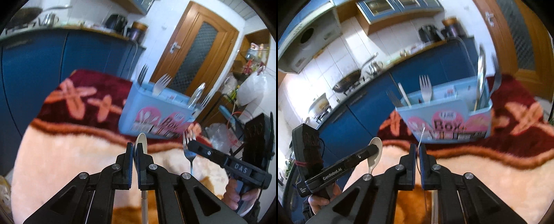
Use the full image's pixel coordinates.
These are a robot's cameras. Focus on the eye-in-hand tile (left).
The plush blanket near <57, 155> — depth? Use centimeters. 13.2 centimetres
How far into the scene is the door near <194, 57>, counting from the camera? Use centimeters. 110.3 centimetres
Find the distance between pixel <129, 208> and the camera. Use centimeters. 11.9 centimetres
